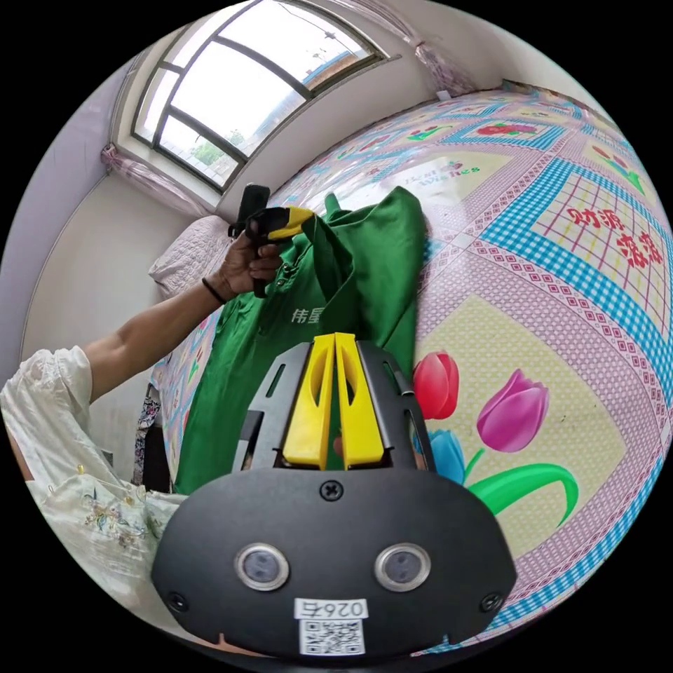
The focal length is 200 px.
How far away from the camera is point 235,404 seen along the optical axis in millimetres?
289

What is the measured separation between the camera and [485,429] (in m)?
0.09

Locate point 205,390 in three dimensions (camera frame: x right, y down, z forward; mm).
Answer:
(-330, 121, 423)

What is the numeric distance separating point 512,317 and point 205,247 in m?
2.33

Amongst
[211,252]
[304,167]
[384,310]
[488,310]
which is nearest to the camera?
[488,310]

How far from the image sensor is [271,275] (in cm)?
29.3

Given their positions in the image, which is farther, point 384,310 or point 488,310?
point 384,310

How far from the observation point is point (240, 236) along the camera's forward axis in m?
0.24

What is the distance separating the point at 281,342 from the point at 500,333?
25.3 cm

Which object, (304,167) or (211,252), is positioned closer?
(304,167)

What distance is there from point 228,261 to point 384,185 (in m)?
0.32

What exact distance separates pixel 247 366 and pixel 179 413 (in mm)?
552

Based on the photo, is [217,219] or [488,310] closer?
[488,310]

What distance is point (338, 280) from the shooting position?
0.669ft

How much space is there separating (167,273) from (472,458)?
2329 mm

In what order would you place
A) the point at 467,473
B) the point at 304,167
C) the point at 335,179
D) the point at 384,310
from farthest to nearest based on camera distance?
the point at 304,167 → the point at 335,179 → the point at 384,310 → the point at 467,473

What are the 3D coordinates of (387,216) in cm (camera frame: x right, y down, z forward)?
(6.2, -15.1, 20.6)

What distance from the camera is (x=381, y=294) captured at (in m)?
0.18

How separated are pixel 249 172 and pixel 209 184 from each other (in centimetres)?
80.0

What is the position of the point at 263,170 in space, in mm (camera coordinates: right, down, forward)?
(-609, -1449, 1218)

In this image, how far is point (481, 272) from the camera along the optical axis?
13.4 cm

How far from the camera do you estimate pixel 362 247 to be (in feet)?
0.71

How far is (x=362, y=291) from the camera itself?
7.65 inches
